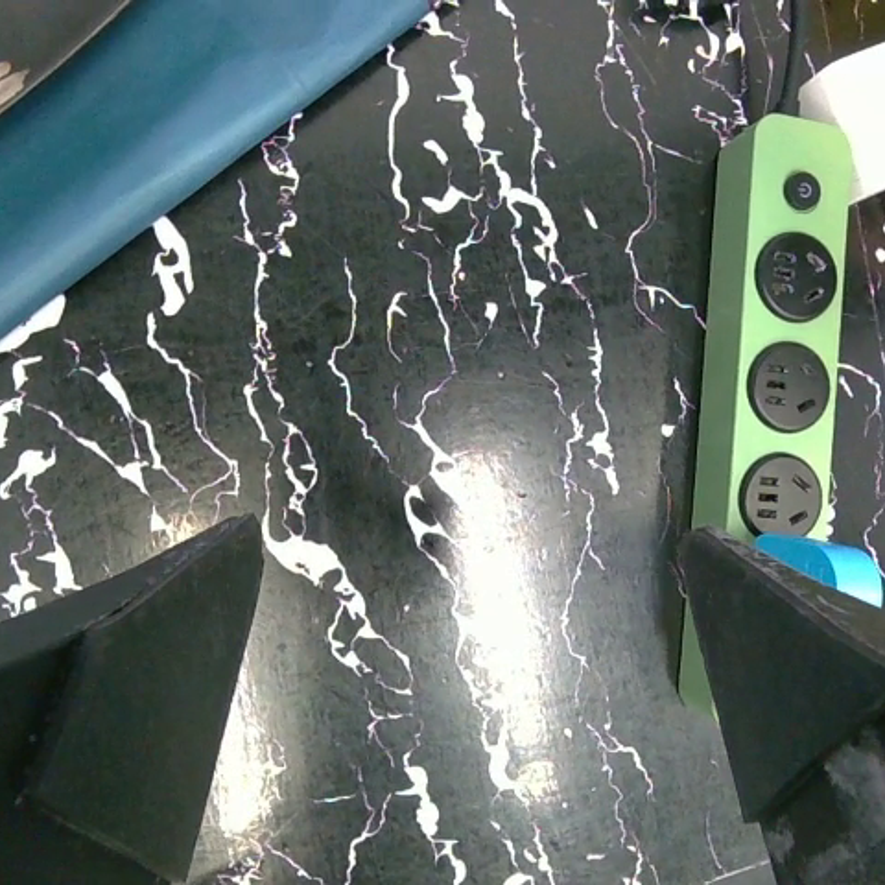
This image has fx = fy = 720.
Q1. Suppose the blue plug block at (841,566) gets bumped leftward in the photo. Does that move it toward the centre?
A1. yes

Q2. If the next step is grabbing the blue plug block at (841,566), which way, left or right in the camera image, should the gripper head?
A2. right

